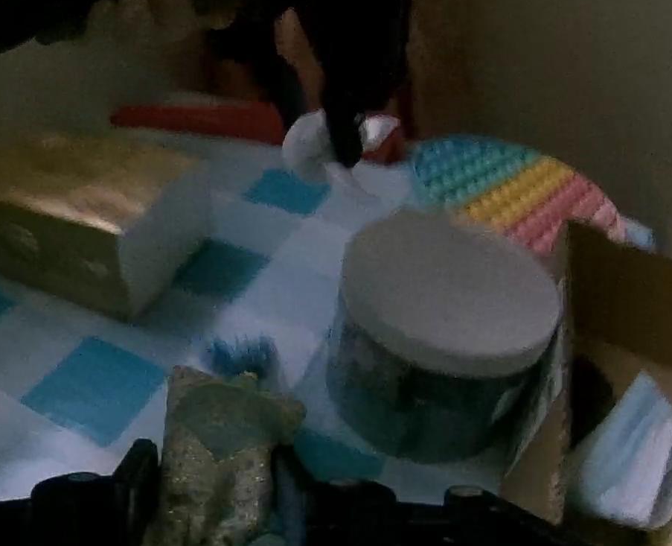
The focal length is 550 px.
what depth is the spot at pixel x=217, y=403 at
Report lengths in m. Around 0.139 m.
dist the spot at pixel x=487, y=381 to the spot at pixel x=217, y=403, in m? Around 0.118 m.
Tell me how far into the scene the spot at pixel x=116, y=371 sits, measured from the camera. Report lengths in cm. Around 25.9 cm.
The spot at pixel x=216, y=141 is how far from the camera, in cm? Around 49.1 cm.
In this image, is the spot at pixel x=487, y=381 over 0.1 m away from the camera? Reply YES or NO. YES.
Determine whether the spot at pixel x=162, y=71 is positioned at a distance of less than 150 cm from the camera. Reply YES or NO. YES.
